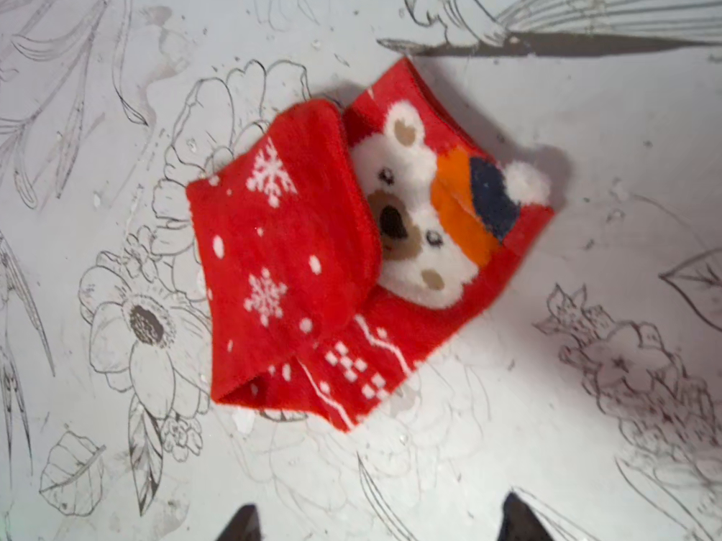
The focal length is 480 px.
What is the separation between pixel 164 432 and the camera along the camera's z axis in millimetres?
226

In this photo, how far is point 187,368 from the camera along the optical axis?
218mm

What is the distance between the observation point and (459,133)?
0.496ft

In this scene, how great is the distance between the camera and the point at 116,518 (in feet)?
0.793

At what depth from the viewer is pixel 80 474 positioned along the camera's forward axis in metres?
0.253

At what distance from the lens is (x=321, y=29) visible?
0.186 m

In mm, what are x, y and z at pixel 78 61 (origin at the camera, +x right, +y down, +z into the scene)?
(-144, -100, 251)

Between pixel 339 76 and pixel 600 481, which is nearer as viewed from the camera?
pixel 600 481

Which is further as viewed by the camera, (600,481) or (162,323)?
(162,323)

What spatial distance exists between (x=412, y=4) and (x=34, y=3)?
225mm

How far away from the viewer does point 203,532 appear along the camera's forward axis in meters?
0.215

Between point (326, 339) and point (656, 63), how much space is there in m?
0.125

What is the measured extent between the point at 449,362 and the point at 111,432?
175 millimetres

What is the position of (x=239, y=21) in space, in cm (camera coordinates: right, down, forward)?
(-5.0, -9.8, 20.3)

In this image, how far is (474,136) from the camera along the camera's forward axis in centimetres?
16.0

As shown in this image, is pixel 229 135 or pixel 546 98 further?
pixel 229 135

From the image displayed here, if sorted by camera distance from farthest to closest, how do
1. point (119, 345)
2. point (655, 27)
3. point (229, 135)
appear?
point (119, 345) > point (229, 135) > point (655, 27)

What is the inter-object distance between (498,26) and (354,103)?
0.174ft

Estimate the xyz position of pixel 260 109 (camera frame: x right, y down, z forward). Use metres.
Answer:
(-0.041, -0.062, 0.199)

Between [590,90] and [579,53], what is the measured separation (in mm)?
11

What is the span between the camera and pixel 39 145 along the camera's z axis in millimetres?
267

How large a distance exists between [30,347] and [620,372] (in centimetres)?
28.7

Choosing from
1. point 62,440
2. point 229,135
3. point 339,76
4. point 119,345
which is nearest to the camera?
point 339,76
